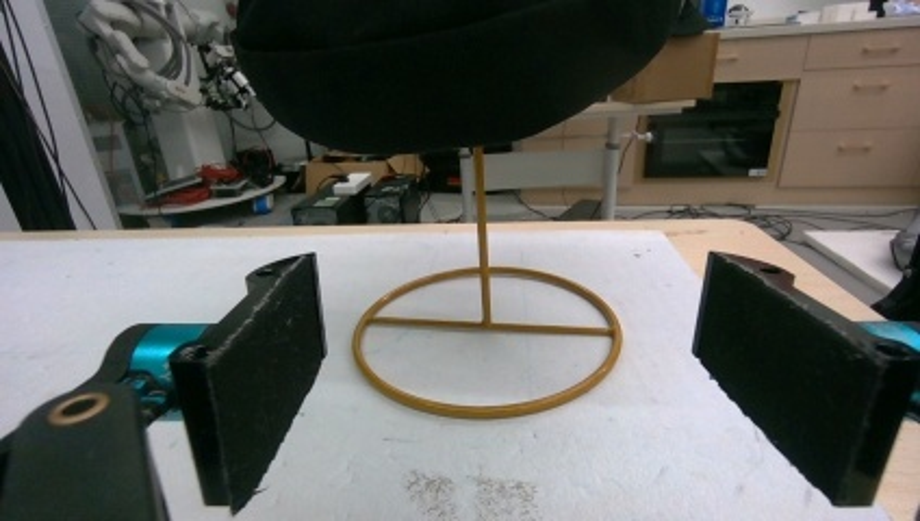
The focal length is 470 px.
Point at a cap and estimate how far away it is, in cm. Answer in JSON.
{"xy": [456, 66], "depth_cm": 12.8}
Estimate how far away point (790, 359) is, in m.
0.076
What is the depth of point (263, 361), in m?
0.076
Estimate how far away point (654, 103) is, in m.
1.360
